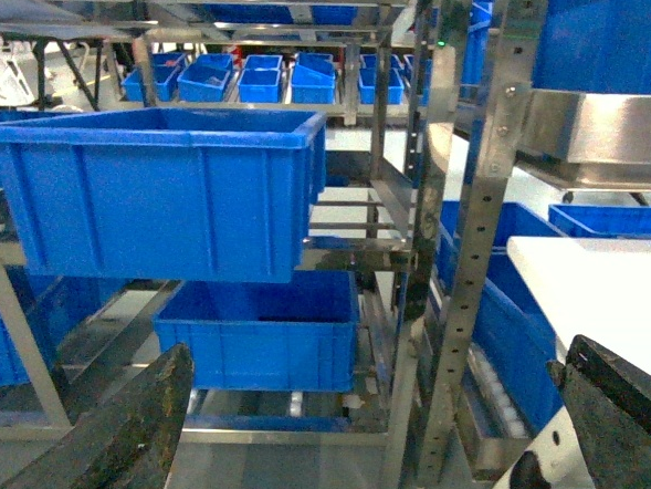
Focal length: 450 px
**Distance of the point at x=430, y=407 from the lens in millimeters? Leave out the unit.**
882

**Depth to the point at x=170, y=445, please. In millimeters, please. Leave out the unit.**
89

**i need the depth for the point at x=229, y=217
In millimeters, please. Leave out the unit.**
496

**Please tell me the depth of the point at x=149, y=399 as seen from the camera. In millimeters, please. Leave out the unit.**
80

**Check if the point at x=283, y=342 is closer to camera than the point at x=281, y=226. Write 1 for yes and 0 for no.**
0

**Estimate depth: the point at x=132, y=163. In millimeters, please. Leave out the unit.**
473

